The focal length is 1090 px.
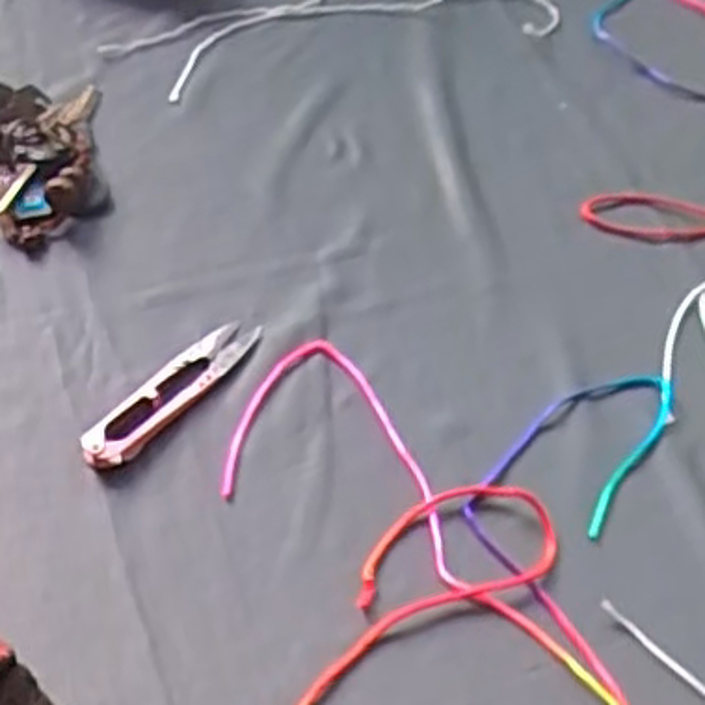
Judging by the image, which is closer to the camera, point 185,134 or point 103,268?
point 103,268

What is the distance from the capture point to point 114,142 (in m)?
0.604

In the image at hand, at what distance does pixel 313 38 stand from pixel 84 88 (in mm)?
157

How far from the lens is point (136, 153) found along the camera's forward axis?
599 millimetres

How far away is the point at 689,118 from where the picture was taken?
2.212 feet

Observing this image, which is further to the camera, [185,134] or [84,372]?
[185,134]

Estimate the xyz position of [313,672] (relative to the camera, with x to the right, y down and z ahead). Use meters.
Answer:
(-0.015, 0.118, 0.402)

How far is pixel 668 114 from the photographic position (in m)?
0.676

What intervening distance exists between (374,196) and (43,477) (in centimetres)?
24.4

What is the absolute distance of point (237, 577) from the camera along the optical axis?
426 millimetres

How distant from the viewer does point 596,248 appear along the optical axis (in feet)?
1.918

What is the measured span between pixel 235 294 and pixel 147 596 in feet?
0.552

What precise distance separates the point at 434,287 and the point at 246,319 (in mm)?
99

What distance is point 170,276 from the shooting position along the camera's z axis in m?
0.535

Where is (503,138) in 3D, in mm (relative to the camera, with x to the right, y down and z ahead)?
(86, -123, 636)

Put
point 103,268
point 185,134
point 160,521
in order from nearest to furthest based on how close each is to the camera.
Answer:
point 160,521
point 103,268
point 185,134

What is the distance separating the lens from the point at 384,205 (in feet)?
1.923

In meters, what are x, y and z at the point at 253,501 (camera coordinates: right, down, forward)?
(-0.041, 0.062, 0.449)

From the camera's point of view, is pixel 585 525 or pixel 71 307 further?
pixel 71 307

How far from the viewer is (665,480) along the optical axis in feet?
1.577

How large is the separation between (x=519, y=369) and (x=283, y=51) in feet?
0.929

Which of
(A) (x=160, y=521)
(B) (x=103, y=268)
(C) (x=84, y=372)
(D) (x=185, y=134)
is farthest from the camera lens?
(D) (x=185, y=134)

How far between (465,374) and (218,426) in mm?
120
